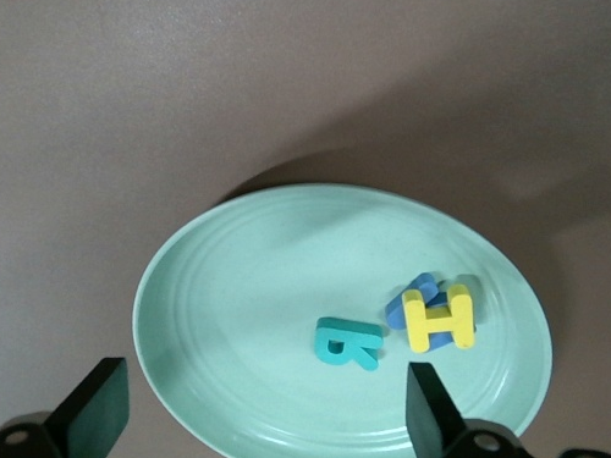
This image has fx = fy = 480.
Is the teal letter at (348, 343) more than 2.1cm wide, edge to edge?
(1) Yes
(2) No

1

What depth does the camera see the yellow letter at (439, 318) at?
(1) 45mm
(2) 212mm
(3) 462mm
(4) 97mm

2

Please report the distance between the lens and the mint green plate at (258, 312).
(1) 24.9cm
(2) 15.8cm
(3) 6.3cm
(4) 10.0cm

1

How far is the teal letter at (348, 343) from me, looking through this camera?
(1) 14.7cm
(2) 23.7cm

2

